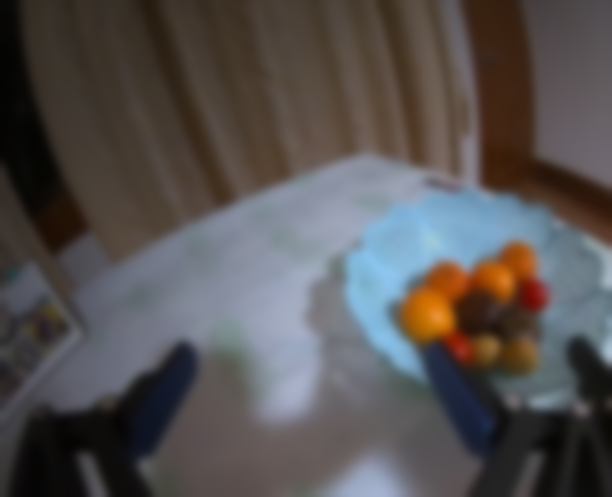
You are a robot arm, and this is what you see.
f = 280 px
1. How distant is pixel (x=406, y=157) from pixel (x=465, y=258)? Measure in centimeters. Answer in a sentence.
Going straight from pixel (x=465, y=258) to pixel (x=406, y=157) covers 67.6 cm.
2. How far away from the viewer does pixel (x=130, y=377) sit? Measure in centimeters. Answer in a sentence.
The scene depth at pixel (x=130, y=377) is 23.1 cm.
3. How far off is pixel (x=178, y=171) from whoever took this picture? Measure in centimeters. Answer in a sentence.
The range from the camera to pixel (x=178, y=171) is 63.0 cm.
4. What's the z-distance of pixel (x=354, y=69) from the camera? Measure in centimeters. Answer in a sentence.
The range from the camera to pixel (x=354, y=69) is 64.8 cm.
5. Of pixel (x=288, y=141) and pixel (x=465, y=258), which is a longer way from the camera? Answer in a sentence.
Between pixel (x=288, y=141) and pixel (x=465, y=258), the greater distance from the camera belongs to pixel (x=288, y=141).
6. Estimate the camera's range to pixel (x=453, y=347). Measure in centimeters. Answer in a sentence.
The scene depth at pixel (x=453, y=347) is 14.9 cm.
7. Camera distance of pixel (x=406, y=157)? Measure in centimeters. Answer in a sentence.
Looking through the camera, pixel (x=406, y=157) is about 82.7 cm away.
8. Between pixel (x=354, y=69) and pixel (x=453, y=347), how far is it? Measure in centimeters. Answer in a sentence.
The vector from pixel (x=453, y=347) to pixel (x=354, y=69) has a length of 74.2 cm.
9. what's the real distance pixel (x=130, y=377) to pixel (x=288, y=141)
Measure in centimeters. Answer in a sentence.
distance from pixel (x=130, y=377) to pixel (x=288, y=141) is roughly 57.0 cm
